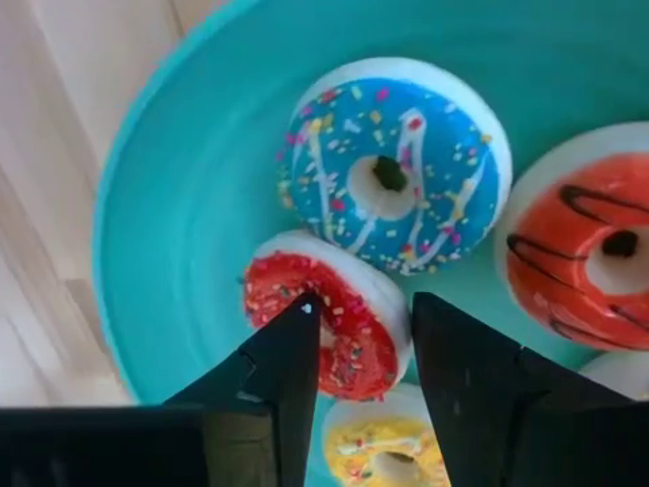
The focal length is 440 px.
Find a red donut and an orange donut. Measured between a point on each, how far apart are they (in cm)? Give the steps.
Red donut: pixel (300, 264), depth ≈ 9.9 cm
Orange donut: pixel (634, 245), depth ≈ 8.8 cm
Difference across the image ≈ 6.9 cm
Depth difference = 9.9 − 8.8 = 1.1 cm
Distance = √(difference across the image² + depth difference²) = √(6.9² + 1.1²) = 7.0 cm
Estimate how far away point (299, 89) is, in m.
0.100
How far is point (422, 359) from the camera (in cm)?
9.7
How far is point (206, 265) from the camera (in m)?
0.139
